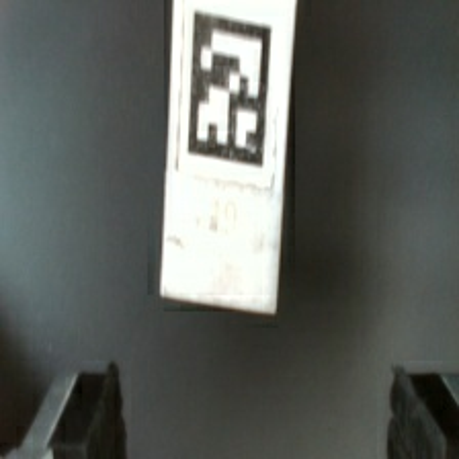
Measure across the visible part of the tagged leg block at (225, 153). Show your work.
Actual size ≈ 3.0 cm
Opposite edges: (167, 150), (284, 157)
Size in the image = sqrt((284 - 167)^2 + (157 - 150)^2) = 117 px
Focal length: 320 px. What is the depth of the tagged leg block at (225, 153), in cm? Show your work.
Depth = focal length * actual size / size in the image = 320 * 3.0 / 117 = 8.2 cm
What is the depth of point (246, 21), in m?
0.082
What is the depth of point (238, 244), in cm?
8.5
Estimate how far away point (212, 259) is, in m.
0.084
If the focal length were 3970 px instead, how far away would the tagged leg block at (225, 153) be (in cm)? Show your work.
Depth = focal length * actual size / size in the image = 3970 * 3.0 / 117 = 101.8 cm
